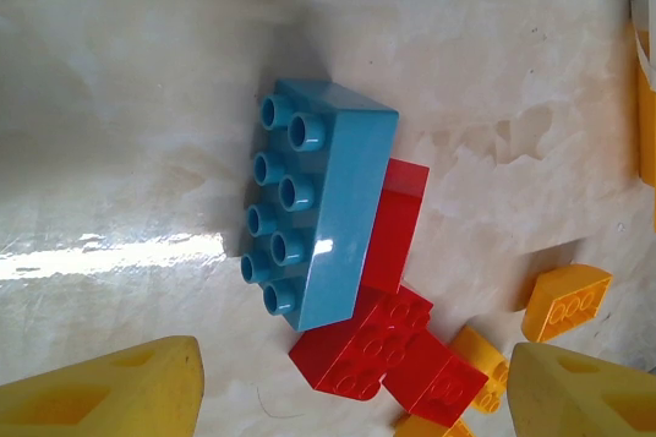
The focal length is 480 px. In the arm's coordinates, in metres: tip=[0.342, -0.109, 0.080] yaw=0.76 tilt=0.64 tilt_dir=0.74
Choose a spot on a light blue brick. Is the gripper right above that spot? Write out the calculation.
Light blue brick: pixel (318, 202)
Where the gripper would land: (221, 222)
Offset right in the picture ≈ 0.014 m
Offset up in the picture ≈ 0.016 m
Picture right, in the arm's axes = (cos(yaw), sin(yaw)) = (cos(0.76), sin(0.76)) = (0.725, 0.689)
Picture up, in the arm's axes = (-sin(yaw), cos(yaw)) = (-0.689, 0.725)
Move = offset right × picture right + offset up × picture up = 0.014 × (0.725, 0.689) + 0.016 × (-0.689, 0.725) = (-0.001, 0.021) m
New position = tip + move = (0.342, -0.109) + (-0.001, 0.021) = (0.341, -0.088) m
Length of the move = √((-0.001)² + 0.021²) = 0.021 m
Lined up (within 0.02 m)? 0.021 ≥ 0.02, so no
